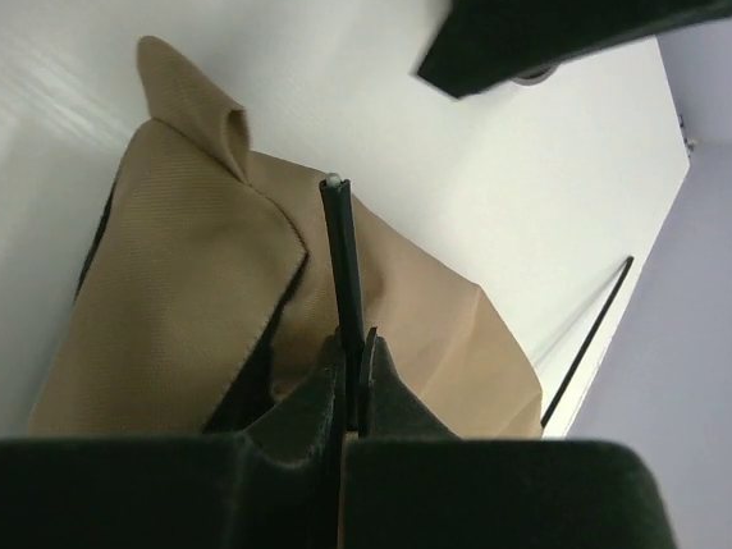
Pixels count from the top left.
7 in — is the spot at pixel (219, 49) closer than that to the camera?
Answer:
No
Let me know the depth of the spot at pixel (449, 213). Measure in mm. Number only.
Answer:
364
